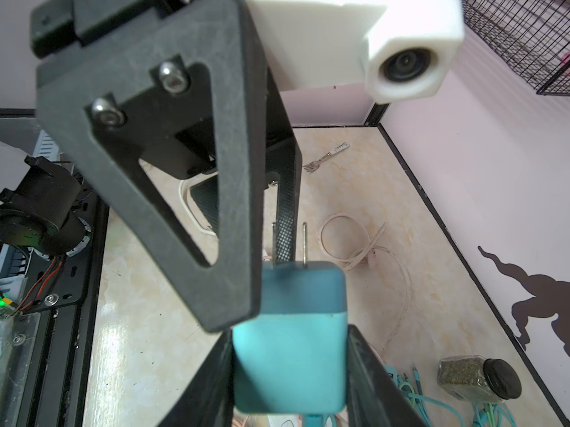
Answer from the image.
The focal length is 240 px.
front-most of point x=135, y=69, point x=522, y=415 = point x=135, y=69
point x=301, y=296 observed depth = 84 mm
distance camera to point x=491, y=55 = 472 mm
